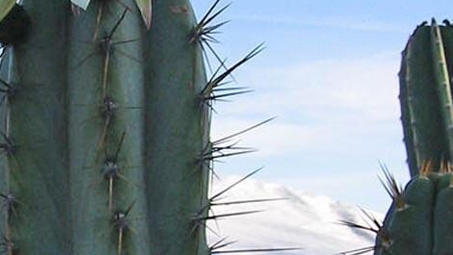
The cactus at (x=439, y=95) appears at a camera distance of 145.2 centimetres.
